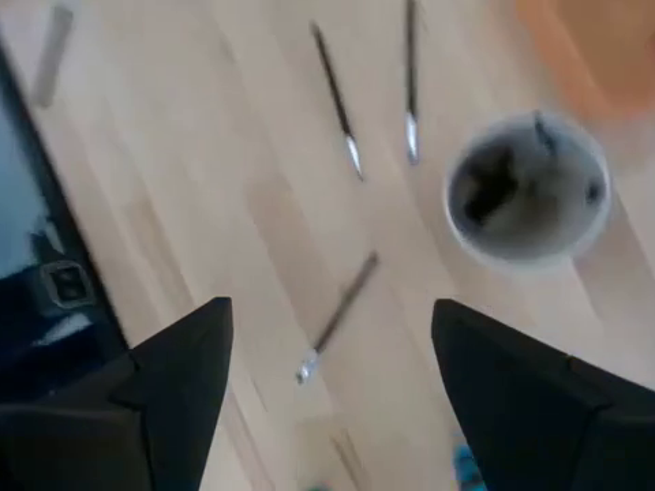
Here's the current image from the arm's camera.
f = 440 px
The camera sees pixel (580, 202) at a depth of 26.4 centimeters.
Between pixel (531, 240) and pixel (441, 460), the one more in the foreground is pixel (531, 240).
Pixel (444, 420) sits 40.0 centimeters from the camera.
